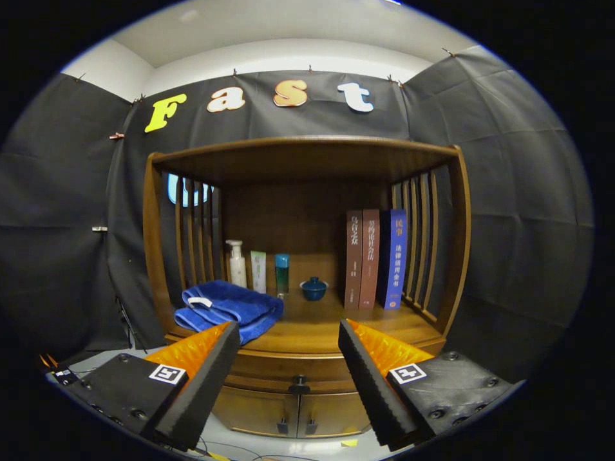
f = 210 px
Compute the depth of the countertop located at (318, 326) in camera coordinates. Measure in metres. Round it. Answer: 0.39 m from the camera.
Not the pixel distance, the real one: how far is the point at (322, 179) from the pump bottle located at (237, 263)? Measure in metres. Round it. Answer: Approximately 0.35 m.
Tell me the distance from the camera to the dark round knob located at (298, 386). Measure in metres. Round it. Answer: 0.26 m, roughly.
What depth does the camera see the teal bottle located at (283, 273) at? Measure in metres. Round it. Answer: About 0.55 m from the camera.
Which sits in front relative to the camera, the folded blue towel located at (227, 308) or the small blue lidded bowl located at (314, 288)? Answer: The nearer one is the folded blue towel.
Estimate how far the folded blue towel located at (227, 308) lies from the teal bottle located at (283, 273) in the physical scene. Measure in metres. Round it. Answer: Close to 0.22 m.
